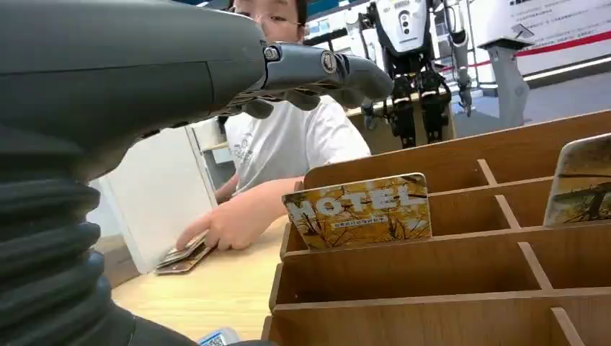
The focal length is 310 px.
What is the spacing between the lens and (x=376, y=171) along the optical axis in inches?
6.48
